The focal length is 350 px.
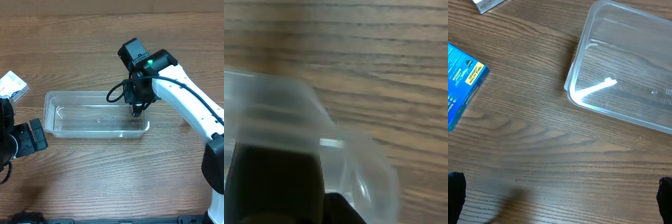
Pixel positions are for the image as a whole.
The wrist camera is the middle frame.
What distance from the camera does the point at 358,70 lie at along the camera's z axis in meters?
0.20

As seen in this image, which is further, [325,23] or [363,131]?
[363,131]

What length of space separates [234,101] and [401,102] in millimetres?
94

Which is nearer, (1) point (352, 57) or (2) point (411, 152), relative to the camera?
(1) point (352, 57)

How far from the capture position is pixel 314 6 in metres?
0.18

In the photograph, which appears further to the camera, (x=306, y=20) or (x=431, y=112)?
(x=431, y=112)

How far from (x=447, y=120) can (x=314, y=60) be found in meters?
0.08

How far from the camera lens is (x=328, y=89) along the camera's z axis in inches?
7.77

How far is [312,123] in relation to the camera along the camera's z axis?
202 mm

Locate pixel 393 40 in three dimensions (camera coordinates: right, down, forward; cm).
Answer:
(3.0, -3.9, 19.4)

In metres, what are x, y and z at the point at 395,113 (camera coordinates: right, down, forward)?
(0.032, 0.001, 0.207)

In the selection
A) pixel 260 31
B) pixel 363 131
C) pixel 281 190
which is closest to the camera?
pixel 281 190

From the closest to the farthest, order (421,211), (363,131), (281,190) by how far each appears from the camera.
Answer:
(281,190) < (363,131) < (421,211)

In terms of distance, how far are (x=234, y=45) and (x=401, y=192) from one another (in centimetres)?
13.3

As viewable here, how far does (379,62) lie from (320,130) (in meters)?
0.05

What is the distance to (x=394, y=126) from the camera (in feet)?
0.69

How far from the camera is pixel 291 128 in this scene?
20.1cm

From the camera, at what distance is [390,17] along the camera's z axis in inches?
7.47

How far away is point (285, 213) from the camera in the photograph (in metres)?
0.09

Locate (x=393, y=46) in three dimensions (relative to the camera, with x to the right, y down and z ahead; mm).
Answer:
(30, -36, 195)

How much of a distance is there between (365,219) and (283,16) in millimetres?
133

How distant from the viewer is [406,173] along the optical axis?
0.22 metres
